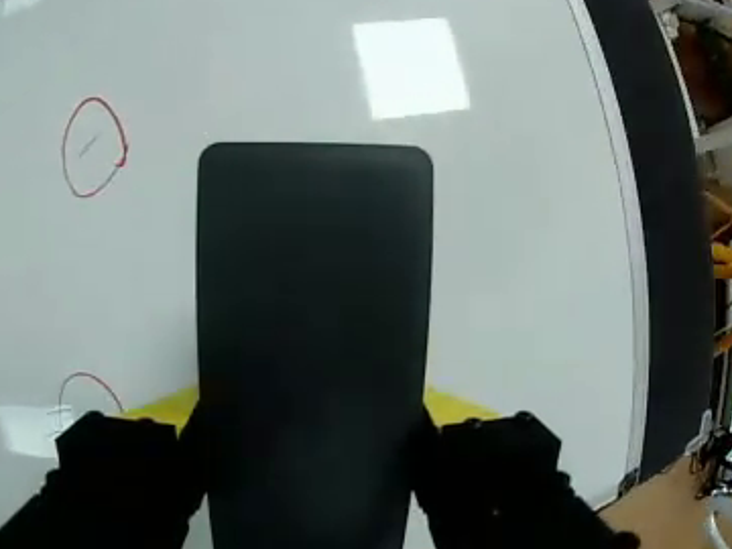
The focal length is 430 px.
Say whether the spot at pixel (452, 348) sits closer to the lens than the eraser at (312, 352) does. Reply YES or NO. NO.
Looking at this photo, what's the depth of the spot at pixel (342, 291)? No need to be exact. Approx. 9 centimeters.
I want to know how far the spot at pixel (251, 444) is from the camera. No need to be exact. Approx. 9 centimeters.
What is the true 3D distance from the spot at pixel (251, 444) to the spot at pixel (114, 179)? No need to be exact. Approx. 18 centimeters.
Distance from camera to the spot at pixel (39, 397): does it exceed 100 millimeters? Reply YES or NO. YES.
